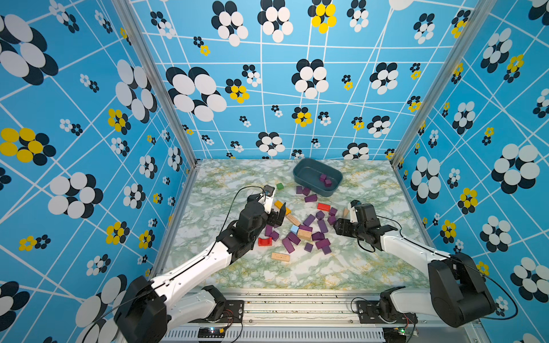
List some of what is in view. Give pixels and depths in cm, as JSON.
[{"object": "purple flat brick", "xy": [319, 244], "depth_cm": 91.7}, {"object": "purple wedge near bin", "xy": [313, 197], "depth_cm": 107.1}, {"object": "small purple front cube", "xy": [308, 247], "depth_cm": 89.9}, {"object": "red flat brick", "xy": [326, 207], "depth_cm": 101.4}, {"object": "small purple cube", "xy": [326, 249], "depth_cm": 89.4}, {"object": "natural wood square brick", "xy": [302, 234], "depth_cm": 91.8}]
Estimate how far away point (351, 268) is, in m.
0.852
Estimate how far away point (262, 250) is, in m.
0.901
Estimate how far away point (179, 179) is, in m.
1.158
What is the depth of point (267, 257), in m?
0.883
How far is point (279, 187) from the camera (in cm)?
111.8
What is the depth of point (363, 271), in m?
0.844
